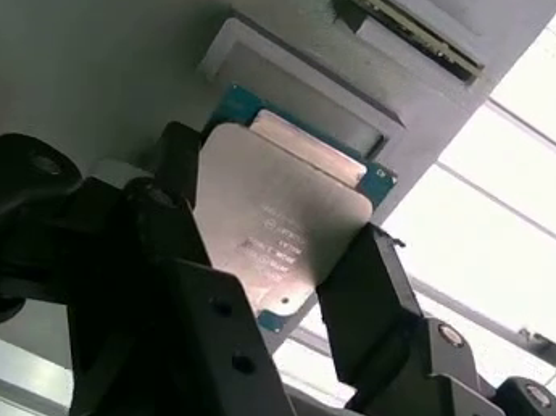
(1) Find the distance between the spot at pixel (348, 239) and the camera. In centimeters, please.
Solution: about 15.1 cm
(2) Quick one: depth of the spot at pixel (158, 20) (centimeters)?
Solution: about 16.7 cm
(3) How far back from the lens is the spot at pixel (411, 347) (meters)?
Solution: about 0.119 m
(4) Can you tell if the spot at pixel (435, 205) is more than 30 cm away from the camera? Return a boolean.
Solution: false
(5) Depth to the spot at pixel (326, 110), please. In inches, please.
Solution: about 6.7 in
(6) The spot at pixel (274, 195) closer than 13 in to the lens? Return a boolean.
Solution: true
